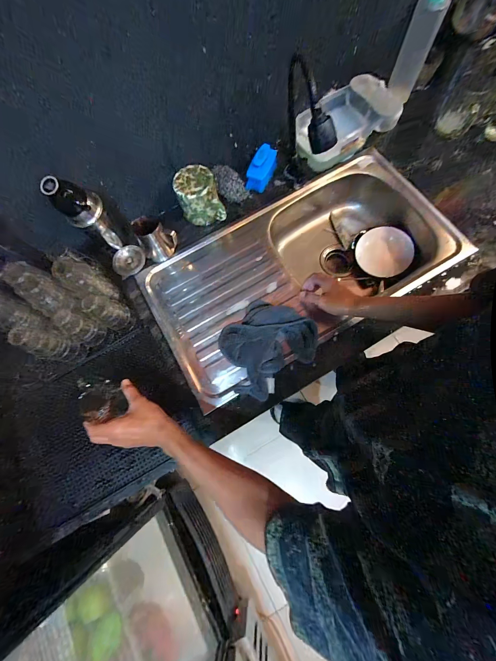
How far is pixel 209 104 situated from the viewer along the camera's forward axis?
0.590m

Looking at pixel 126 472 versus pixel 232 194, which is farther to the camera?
pixel 232 194

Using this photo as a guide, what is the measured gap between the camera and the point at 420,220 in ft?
2.293

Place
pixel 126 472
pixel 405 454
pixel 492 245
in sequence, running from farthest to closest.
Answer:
pixel 492 245 → pixel 126 472 → pixel 405 454

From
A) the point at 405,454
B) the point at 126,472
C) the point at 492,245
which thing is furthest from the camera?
the point at 492,245

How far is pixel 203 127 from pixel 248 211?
21.8 centimetres

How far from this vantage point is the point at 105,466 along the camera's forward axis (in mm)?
556

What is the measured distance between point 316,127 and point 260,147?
287 millimetres

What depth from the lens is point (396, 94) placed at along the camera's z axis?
0.765 metres

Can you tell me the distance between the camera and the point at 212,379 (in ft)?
1.985

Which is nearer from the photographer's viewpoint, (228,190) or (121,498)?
(121,498)

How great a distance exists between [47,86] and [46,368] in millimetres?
530

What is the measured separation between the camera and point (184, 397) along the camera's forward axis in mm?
585

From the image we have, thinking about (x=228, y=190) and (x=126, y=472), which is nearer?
(x=126, y=472)

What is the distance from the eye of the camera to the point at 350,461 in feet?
1.503

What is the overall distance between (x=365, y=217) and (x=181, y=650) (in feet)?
4.727

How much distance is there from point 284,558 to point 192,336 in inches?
17.45

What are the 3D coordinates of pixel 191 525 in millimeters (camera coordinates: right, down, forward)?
(-229, 789, 1067)

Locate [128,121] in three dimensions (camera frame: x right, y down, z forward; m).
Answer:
(-0.260, -0.453, 0.571)

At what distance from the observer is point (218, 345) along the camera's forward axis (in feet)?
2.050

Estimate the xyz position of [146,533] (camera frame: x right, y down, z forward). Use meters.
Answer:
(-0.461, 0.927, 1.204)

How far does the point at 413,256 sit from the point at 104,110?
0.783 metres

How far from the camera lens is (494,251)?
622 millimetres
